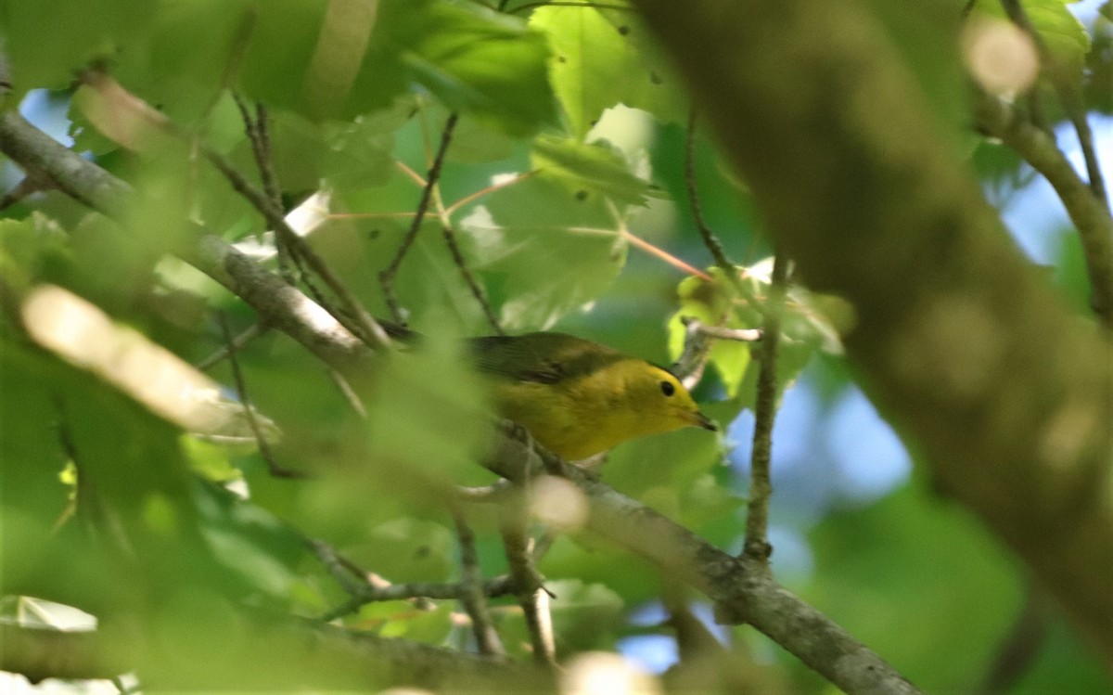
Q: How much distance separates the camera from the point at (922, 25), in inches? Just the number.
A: 15.9
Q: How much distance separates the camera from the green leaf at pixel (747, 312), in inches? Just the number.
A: 27.5
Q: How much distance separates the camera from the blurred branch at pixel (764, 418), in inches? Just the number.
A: 23.1
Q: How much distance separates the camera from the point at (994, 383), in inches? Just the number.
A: 14.0
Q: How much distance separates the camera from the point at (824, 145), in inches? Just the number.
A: 13.8
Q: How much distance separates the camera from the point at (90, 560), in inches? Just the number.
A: 15.4
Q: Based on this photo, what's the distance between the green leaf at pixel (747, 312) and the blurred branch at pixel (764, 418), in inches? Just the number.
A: 4.7
